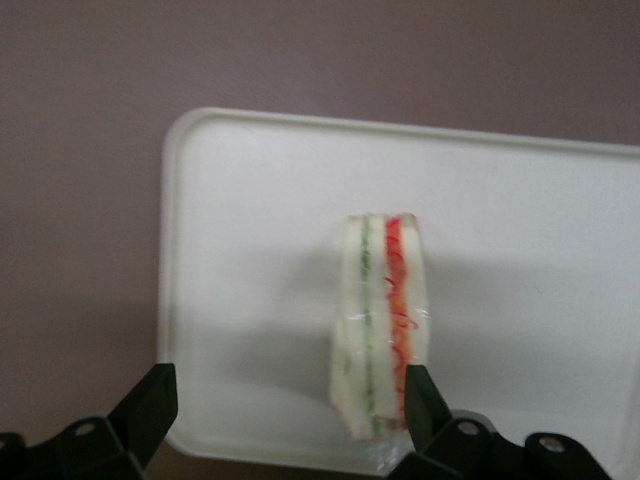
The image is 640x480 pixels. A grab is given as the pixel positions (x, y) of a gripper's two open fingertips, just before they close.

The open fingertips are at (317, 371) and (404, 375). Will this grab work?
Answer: Yes

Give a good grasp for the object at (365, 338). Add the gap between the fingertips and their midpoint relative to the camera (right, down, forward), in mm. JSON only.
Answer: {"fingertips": [[319, 314], [435, 326]], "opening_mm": 76, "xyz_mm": [35, 49, 253]}

